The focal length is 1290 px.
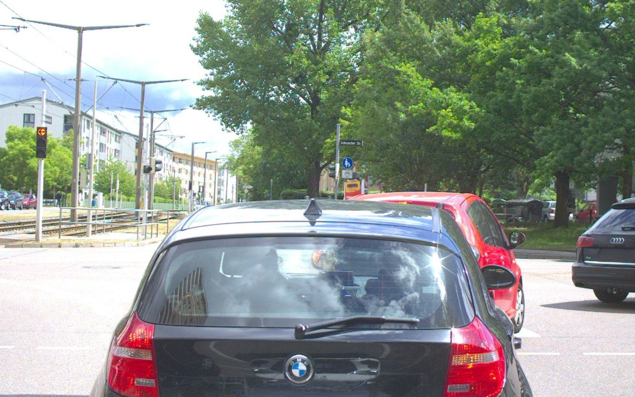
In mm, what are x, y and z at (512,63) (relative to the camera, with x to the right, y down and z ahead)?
(6915, -4755, 45878)

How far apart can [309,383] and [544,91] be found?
38446mm

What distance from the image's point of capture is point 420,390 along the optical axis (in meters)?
4.37

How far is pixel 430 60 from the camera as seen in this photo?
5248 cm

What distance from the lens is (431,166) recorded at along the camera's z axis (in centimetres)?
5108

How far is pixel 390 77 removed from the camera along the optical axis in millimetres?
53138

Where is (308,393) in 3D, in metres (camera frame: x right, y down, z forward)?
(-0.03, 0.65, 4.32)

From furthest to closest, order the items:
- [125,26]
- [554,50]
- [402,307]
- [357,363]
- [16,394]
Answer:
[125,26] → [554,50] → [16,394] → [402,307] → [357,363]

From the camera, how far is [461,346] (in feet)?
14.5

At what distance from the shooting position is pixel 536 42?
44747 millimetres

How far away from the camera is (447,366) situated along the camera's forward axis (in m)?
4.28

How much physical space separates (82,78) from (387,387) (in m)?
59.9

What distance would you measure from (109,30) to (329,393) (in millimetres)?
60249

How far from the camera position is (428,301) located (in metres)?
4.83

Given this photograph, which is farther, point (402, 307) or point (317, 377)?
point (402, 307)

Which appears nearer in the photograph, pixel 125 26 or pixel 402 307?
pixel 402 307

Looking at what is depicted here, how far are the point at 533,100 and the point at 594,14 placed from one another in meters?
5.03

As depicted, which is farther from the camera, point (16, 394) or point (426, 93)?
point (426, 93)

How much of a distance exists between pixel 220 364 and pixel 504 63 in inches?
1655

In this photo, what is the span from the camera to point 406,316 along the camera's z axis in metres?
5.00

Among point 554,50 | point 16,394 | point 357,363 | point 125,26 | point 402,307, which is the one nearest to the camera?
point 357,363

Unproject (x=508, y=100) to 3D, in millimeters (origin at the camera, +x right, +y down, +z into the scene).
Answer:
(6506, -3314, 43991)

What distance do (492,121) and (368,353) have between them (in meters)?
39.8
